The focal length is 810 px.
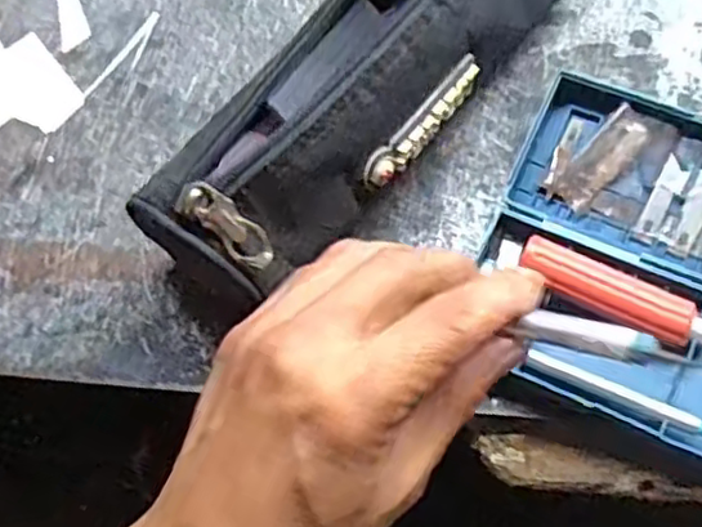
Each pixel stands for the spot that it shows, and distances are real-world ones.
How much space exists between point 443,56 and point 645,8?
0.128m

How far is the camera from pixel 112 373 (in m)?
0.345

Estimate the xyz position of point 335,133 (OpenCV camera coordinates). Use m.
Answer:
(-0.005, -0.049, 0.302)

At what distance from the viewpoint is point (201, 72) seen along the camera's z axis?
39.3 centimetres

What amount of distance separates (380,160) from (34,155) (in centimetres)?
17.5

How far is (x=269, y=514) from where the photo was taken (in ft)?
0.767

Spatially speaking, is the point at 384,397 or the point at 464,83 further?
the point at 464,83

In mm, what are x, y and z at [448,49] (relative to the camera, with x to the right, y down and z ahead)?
(40, -87, 320)

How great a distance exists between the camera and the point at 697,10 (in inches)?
14.68

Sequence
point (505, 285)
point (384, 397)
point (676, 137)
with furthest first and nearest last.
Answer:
point (676, 137), point (505, 285), point (384, 397)

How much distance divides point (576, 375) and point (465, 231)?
0.079 meters

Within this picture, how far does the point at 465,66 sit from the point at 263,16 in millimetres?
125

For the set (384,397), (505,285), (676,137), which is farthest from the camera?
(676,137)

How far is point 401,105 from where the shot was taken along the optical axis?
1.031ft

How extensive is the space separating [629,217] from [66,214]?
24.9 centimetres

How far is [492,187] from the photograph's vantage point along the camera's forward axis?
0.353m

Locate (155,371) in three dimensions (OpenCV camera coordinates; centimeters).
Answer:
(-8.0, 4.4, 34.3)

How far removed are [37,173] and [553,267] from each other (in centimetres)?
24.0

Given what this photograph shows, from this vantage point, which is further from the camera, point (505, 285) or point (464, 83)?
point (464, 83)

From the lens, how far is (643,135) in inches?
12.96

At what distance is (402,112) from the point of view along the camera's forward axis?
31.6 cm

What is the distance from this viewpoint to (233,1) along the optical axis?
407 mm
